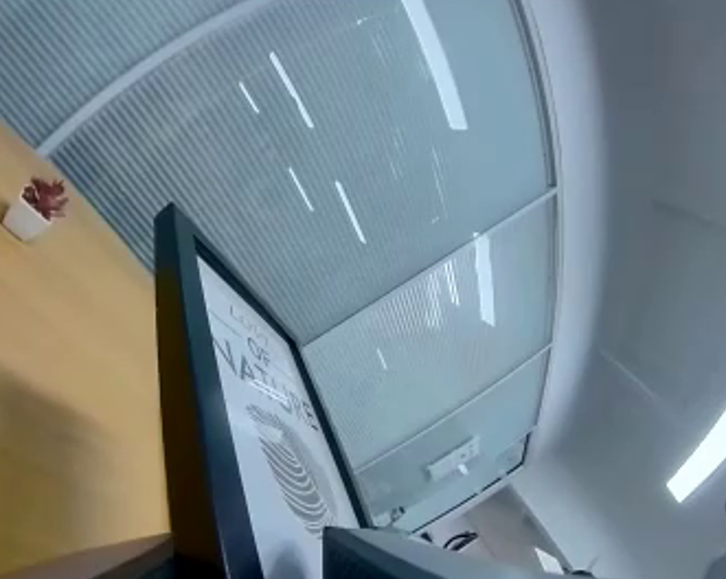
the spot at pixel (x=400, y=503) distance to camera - 2.45 meters
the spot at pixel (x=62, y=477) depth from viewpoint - 0.16 meters
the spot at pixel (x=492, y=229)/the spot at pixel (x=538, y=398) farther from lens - the spot at pixel (x=538, y=398)
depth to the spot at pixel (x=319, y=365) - 1.43 meters
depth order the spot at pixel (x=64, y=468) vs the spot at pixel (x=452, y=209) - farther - the spot at pixel (x=452, y=209)
